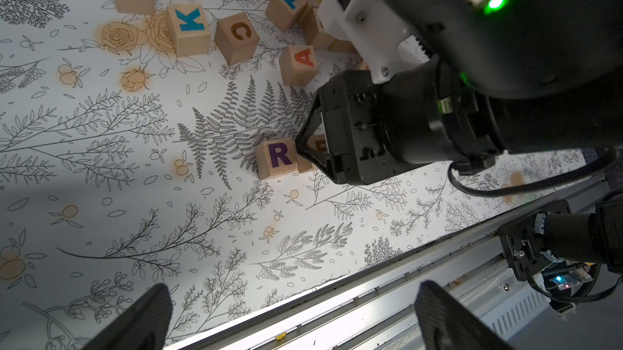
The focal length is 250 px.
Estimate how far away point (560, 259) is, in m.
0.363
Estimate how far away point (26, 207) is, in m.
0.175
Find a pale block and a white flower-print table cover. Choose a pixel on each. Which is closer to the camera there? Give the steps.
Pale block: at (188, 24), depth ≈ 21.9 cm
White flower-print table cover: at (95, 192), depth ≈ 19.2 cm
Depths: 19.2 < 21.9
Closer: white flower-print table cover
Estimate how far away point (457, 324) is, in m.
0.068
